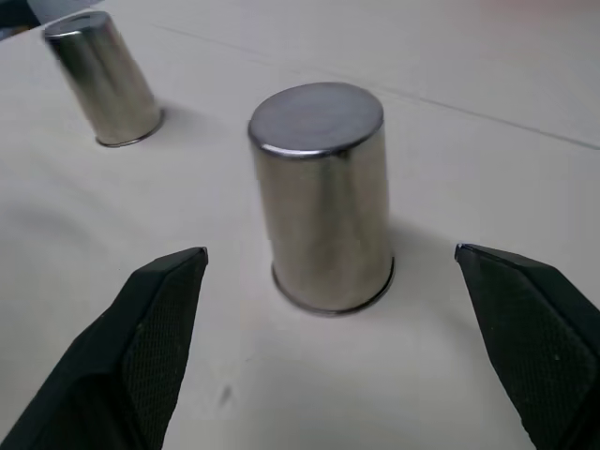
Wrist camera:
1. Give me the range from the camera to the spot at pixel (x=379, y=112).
About 12.8cm.
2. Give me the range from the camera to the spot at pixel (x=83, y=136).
About 31.3cm.
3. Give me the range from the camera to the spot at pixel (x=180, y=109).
About 32.2cm.
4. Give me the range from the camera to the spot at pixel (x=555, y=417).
About 6.3cm.
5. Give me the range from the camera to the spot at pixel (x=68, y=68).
About 25.8cm.
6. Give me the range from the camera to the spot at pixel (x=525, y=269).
About 7.5cm.
